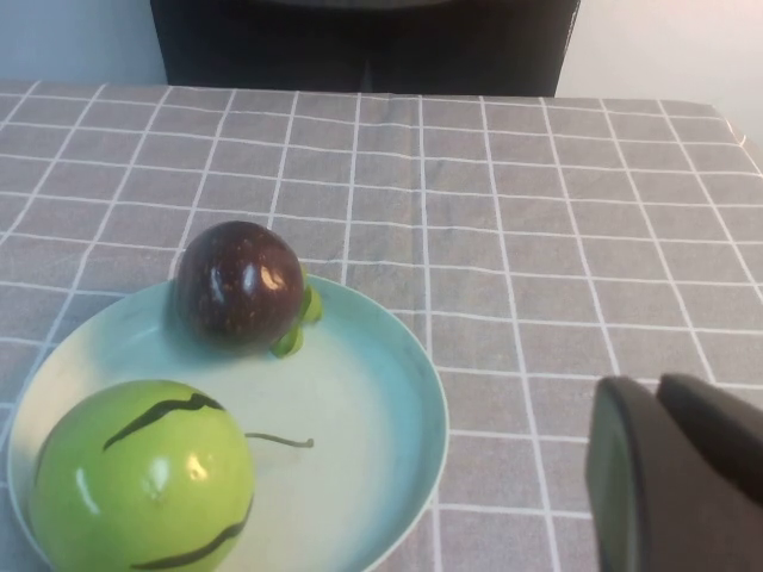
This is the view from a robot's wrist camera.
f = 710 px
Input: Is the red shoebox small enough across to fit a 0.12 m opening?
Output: Not in this picture.
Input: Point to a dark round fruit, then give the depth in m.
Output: [237, 286], 0.33 m
